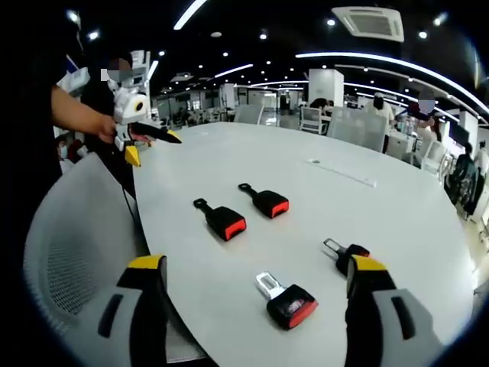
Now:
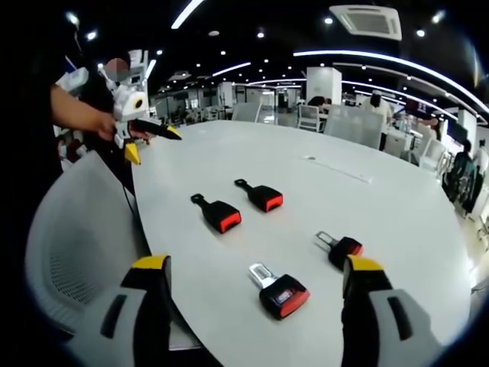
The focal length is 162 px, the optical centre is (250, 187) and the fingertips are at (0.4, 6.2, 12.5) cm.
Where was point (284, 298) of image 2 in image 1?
[293, 309]
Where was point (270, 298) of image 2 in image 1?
[278, 309]
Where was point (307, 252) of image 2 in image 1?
[314, 260]
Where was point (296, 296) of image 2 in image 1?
[304, 306]
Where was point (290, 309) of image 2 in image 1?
[299, 320]
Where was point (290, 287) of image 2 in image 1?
[299, 298]
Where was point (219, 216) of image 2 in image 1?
[223, 223]
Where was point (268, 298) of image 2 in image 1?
[276, 309]
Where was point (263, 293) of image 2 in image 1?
[271, 304]
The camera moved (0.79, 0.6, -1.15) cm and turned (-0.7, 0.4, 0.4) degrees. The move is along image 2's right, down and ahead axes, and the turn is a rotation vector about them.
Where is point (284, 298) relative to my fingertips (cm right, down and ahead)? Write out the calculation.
Same point in image 1: (293, 309)
Lens distortion: too large to triangulate
Depth by eye ≈ 15.0 cm
Right of the camera ≈ 4.0 cm
Down from the camera ≈ 12.7 cm
From the fingertips = (right, down, depth) - fingertips = (4.0, 12.7, 15.0) - (0.4, 6.2, 12.5) = (3.6, 6.5, 2.5) cm
Between the fingers? no
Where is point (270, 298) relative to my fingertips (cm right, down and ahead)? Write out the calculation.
Same point in image 1: (278, 309)
Lens distortion: too large to triangulate
Depth by eye ≈ 15.3 cm
Right of the camera ≈ 2.3 cm
Down from the camera ≈ 12.7 cm
From the fingertips = (right, down, depth) - fingertips = (2.3, 12.7, 15.3) - (0.4, 6.2, 12.5) = (1.9, 6.5, 2.8) cm
Between the fingers? no
